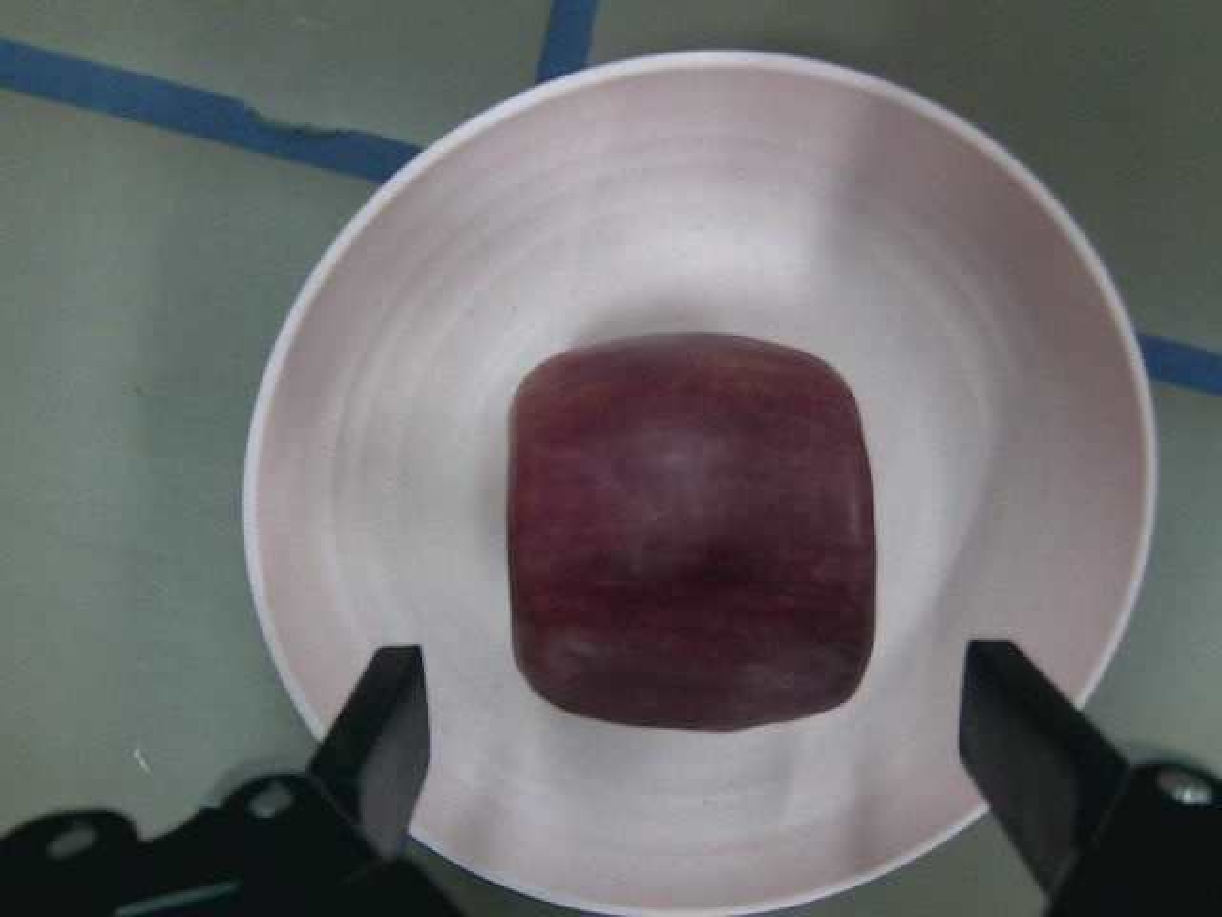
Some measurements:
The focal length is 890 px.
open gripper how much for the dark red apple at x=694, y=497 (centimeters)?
5.7cm
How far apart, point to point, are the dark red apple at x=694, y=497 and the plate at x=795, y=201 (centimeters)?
I'd say 8.7cm.
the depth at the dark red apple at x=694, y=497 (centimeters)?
I'd estimate 13.4cm.
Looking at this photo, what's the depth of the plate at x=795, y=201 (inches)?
The plate at x=795, y=201 sits about 7.5in away.
